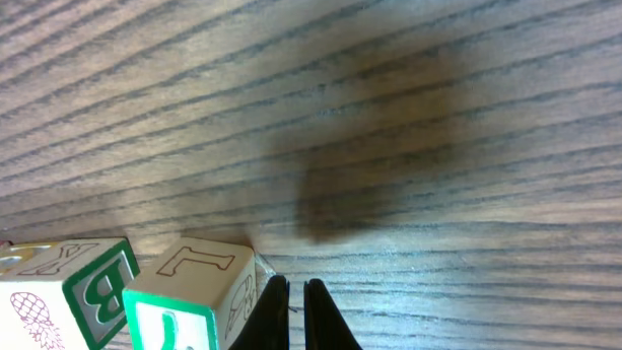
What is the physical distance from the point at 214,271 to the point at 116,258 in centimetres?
4.6

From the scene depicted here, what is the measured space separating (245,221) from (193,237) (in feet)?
0.07

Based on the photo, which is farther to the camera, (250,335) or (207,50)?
(207,50)

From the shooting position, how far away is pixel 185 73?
100mm

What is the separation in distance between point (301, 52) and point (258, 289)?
8.5 centimetres

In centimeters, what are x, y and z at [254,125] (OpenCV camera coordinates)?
(-1.8, -1.5, 10.1)

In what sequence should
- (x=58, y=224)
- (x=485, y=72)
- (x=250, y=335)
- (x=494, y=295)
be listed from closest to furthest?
1. (x=250, y=335)
2. (x=485, y=72)
3. (x=494, y=295)
4. (x=58, y=224)

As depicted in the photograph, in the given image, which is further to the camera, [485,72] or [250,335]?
[485,72]

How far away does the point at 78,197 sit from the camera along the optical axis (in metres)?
0.12

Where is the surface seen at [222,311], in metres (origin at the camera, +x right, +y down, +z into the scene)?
(-0.025, 0.039, 0.094)

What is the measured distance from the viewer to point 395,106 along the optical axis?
0.299 feet

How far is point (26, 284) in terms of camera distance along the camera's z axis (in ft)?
0.34

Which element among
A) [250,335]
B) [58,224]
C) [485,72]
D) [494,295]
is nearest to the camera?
[250,335]

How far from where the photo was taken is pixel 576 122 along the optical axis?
0.275 feet

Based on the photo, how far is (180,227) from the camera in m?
0.12

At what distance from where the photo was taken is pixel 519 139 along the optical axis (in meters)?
0.09

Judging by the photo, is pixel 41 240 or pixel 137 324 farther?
pixel 41 240

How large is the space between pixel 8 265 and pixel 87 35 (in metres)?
0.09

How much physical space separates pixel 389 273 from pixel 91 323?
0.10 meters

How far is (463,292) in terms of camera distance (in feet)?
0.35

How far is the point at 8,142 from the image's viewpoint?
0.12 metres

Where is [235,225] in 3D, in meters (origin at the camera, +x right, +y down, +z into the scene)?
(-0.026, 0.018, 0.114)

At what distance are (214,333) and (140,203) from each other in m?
0.06
